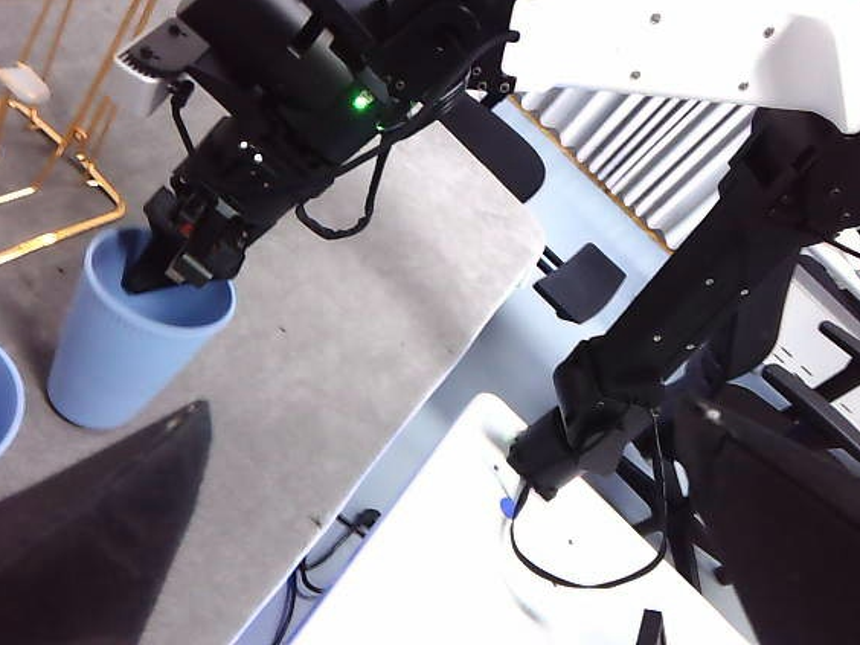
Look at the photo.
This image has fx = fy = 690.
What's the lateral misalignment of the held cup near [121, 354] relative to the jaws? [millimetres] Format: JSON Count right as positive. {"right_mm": -171}
